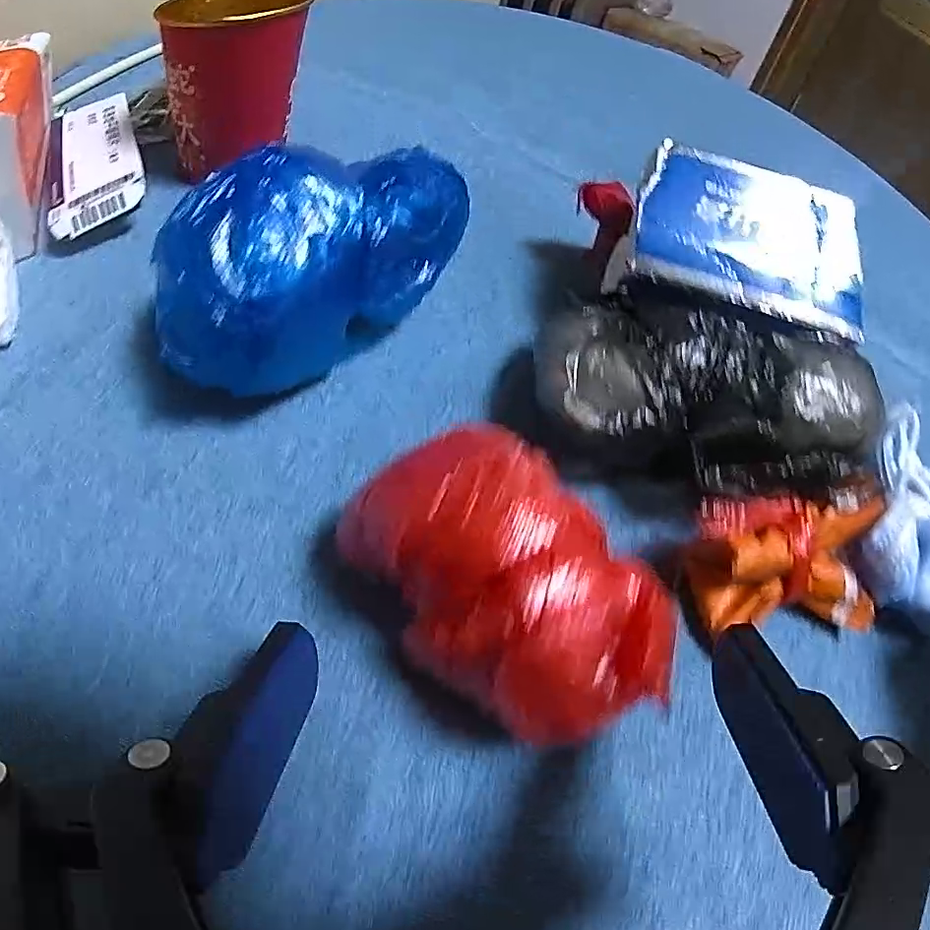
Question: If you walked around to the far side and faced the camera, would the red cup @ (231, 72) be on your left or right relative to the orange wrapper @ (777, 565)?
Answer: right

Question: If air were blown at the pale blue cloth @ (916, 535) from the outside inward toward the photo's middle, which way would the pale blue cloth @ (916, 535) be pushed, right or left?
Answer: left

